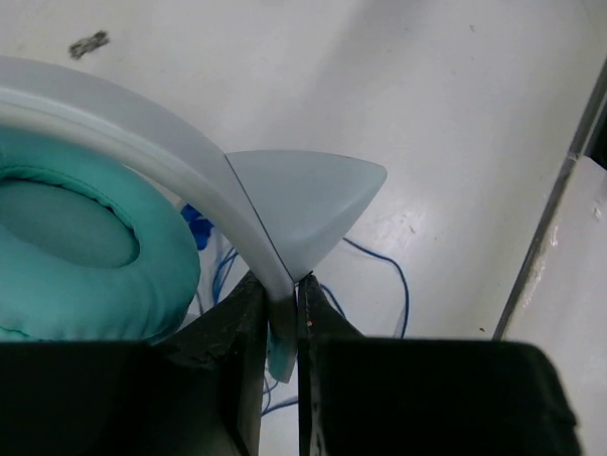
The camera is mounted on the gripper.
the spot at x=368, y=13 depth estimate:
33 centimetres
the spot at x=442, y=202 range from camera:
33 centimetres
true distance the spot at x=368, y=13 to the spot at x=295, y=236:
29 centimetres
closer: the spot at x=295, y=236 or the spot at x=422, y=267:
The spot at x=295, y=236
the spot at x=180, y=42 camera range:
29 centimetres
